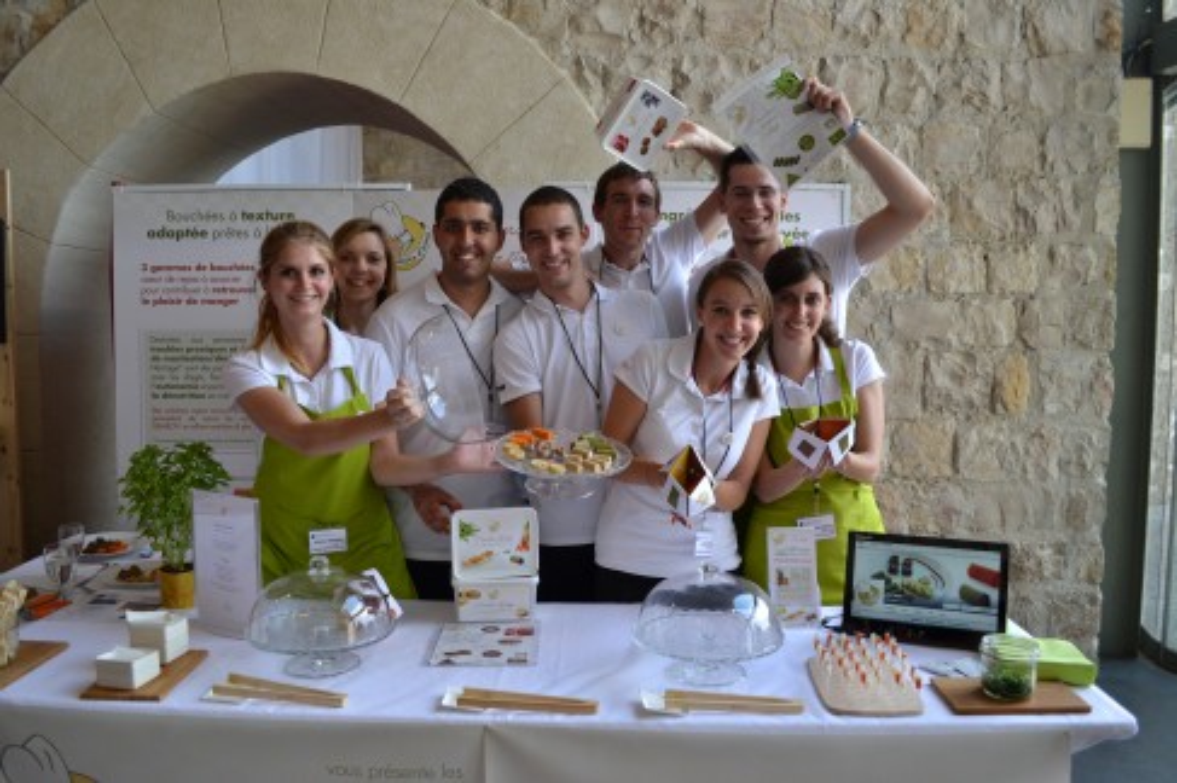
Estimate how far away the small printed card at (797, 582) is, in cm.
208.6
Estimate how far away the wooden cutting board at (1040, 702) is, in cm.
172.9
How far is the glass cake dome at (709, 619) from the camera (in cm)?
187.3
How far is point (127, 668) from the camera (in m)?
1.760
